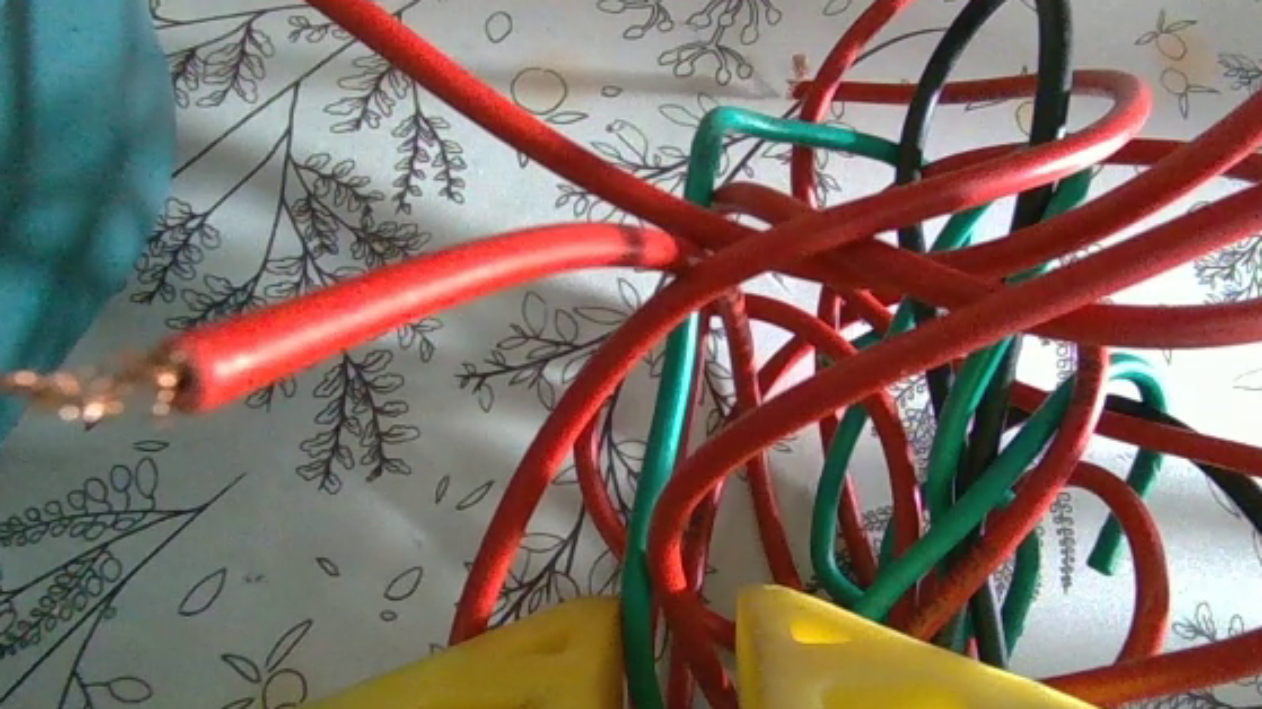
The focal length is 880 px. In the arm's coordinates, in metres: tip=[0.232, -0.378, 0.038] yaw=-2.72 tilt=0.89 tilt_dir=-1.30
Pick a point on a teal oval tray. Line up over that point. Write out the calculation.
Teal oval tray: pixel (23, 111)
Going straight down, the gripper lands at: (679, 637)
Error right in the picture: about -0.065 m
Error up in the picture: about 0.043 m
Picture right, in the arm's axes = (cos(yaw), sin(yaw)) = (cos(-2.72), sin(-2.72)) = (-0.912, -0.409)
Picture up, in the arm's axes = (-sin(yaw), cos(yaw)) = (0.409, -0.912)
Move = error right * picture right + error up * picture up = -0.065 * (-0.912, -0.409) + 0.043 * (0.409, -0.912) = (0.077, -0.013) m
Goal = tip + move = (0.232, -0.378) + (0.077, -0.013) = (0.309, -0.391) m
Length of the move = sqrt(0.077^2 + (-0.013)^2) = 0.078 m
Lined up before the move (within 0.02 m)? 0.078 >= 0.02, so no
